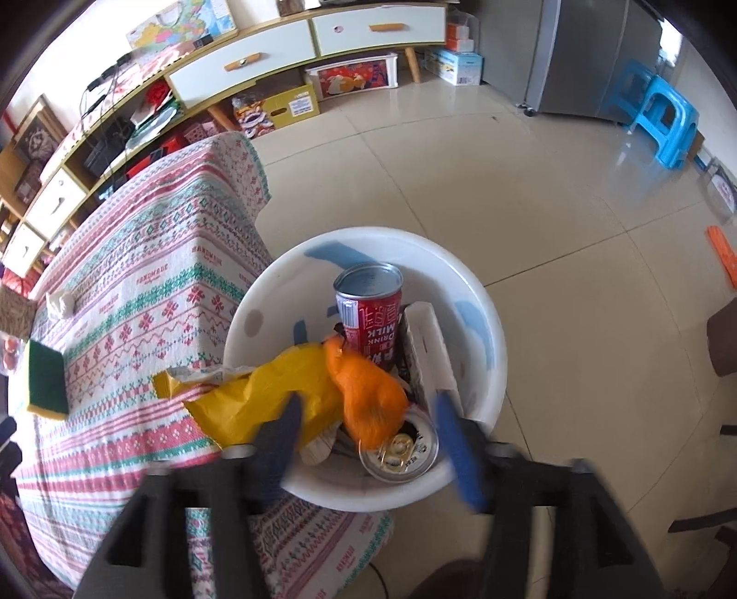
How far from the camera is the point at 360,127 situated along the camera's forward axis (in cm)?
71.3

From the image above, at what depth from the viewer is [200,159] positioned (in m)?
0.259

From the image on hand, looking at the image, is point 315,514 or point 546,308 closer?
point 315,514

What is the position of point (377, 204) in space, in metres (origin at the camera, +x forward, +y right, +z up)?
(0.590, 0.014, 0.265)

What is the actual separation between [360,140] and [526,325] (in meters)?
0.652

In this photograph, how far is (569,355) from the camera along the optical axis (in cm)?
43.8

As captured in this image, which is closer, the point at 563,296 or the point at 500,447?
the point at 500,447

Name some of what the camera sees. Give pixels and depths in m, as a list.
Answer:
- yellow wrapper [258,400]: 0.154 m
- red milk can [368,313]: 0.189 m
- white plastic basin [492,331]: 0.156 m

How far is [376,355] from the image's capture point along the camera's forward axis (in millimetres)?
214

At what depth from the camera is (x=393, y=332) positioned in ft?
0.683

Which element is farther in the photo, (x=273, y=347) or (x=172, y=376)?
(x=273, y=347)

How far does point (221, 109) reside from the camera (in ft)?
2.231

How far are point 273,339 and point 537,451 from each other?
0.453 meters

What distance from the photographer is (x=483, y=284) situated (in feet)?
1.648

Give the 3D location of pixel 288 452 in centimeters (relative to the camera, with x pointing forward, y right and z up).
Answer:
(8.2, -2.6, -4.1)

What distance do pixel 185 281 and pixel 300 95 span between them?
33.80 inches

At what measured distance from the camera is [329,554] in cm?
19.0

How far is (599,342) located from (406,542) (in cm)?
52.2
